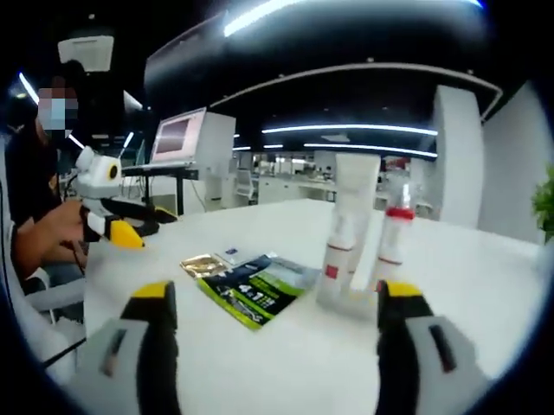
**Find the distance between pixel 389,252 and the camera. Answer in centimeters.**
Approximately 15.5 centimeters

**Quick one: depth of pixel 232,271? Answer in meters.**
Approximately 0.286 meters

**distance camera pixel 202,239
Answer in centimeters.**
Approximately 40.3 centimeters

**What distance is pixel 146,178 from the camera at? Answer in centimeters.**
Approximately 127.4 centimeters

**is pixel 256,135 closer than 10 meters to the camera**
Yes

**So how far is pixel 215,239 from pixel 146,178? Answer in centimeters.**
Approximately 133.5 centimeters

